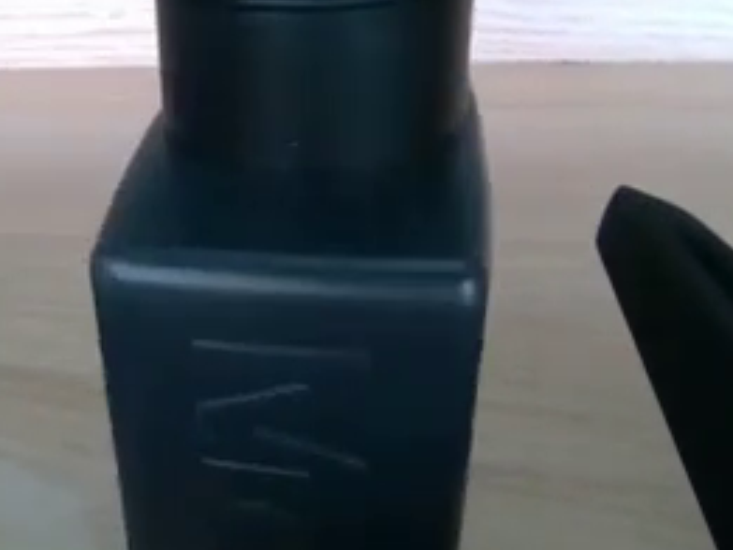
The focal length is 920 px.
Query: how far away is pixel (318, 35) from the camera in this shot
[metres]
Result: Around 0.076 meters.
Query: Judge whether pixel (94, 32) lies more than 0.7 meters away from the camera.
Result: nope
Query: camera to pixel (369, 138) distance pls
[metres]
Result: 0.081 meters or so.
